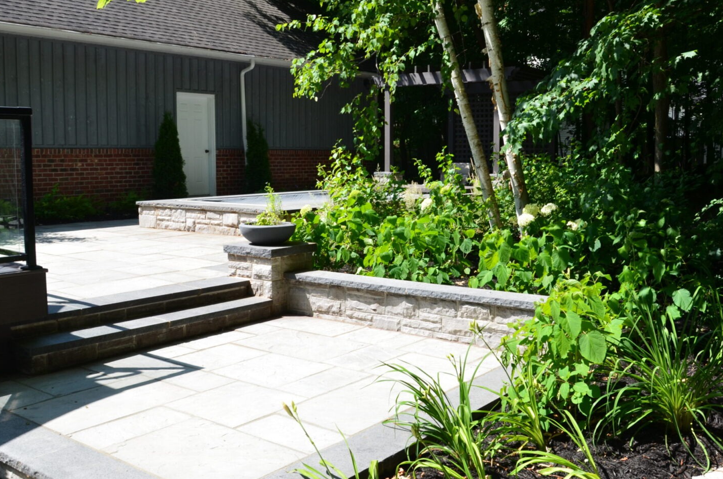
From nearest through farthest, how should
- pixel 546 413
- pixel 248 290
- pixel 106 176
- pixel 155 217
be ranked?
1. pixel 546 413
2. pixel 248 290
3. pixel 155 217
4. pixel 106 176

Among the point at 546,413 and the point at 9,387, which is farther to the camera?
the point at 9,387

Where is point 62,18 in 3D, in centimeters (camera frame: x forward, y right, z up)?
(1200, -495, 367)

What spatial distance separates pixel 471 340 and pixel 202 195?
1108cm

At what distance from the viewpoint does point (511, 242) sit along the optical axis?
5016 mm

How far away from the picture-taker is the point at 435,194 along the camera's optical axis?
19.6ft

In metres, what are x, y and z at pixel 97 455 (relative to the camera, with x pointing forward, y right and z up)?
(2.98, -1.08, -0.89)

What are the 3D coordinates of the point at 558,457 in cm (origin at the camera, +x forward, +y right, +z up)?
(250, 71, -78)

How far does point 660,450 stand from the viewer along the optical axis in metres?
2.78

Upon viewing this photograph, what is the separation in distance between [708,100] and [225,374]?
26.4 ft

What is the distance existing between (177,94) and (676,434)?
41.6 ft

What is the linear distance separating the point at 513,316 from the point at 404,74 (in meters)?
10.4

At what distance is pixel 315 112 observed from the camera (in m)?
17.0

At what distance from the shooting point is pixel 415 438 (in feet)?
9.56

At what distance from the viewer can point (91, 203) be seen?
12.6 metres

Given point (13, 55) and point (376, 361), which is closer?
point (376, 361)

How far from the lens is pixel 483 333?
15.3 feet

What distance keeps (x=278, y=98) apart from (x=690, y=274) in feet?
41.9

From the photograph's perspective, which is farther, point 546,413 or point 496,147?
point 496,147

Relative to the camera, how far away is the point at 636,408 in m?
2.86

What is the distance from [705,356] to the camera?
3.64m

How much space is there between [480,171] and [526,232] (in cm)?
91

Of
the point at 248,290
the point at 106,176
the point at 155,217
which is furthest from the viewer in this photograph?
the point at 106,176
